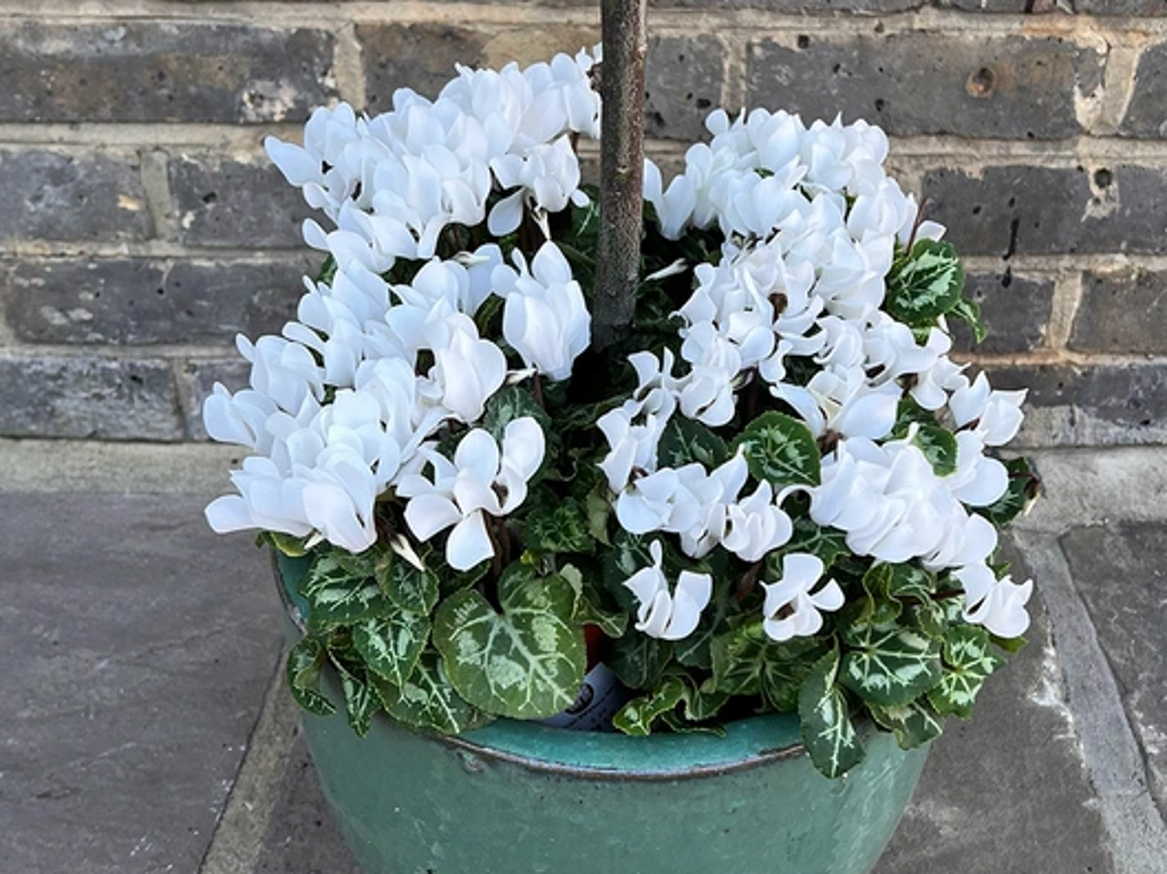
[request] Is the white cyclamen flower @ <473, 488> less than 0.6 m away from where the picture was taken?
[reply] no
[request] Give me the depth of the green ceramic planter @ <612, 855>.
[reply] 0.875 m
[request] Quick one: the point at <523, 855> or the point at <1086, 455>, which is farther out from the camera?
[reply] the point at <1086, 455>
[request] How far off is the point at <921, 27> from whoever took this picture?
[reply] 1.228 m
